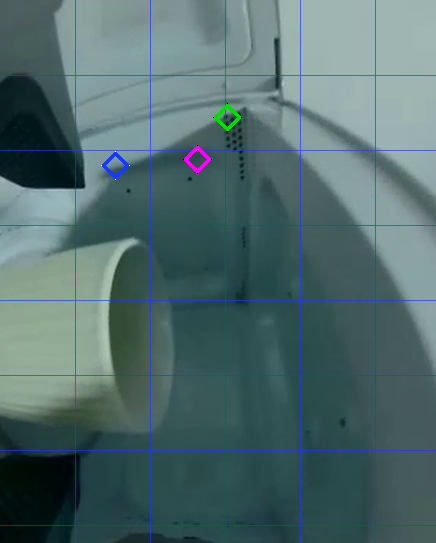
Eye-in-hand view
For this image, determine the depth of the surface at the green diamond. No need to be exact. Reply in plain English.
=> The range from the camera to the surface at the green diamond is 17 centimeters.
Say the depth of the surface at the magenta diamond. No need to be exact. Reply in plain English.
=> The depth of the surface at the magenta diamond is 20 centimeters.
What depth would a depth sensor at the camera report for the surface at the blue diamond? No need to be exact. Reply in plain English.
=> The estimated depth of the surface at the blue diamond from the camera is 19 centimeters.
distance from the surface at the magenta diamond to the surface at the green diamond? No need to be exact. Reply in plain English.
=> A string stretched from the surface at the magenta diamond to the surface at the green diamond would measure 4 centimeters.
